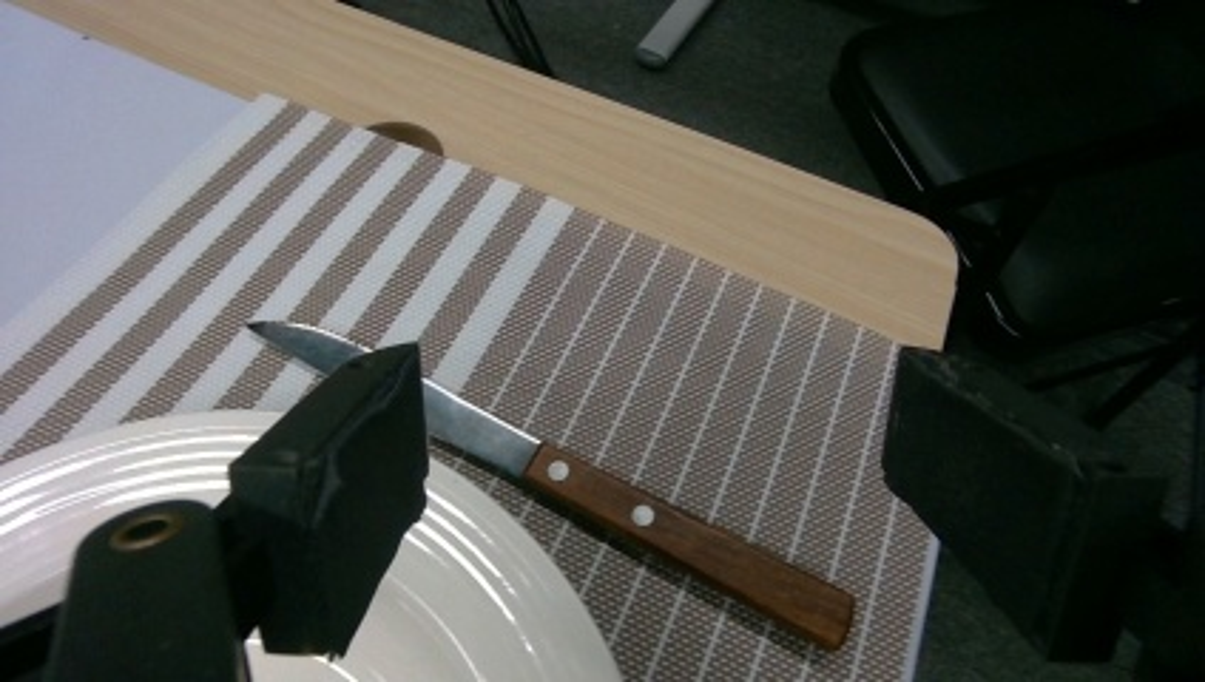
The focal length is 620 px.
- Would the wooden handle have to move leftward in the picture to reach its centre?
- Yes.
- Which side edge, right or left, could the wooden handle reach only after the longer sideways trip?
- Left.
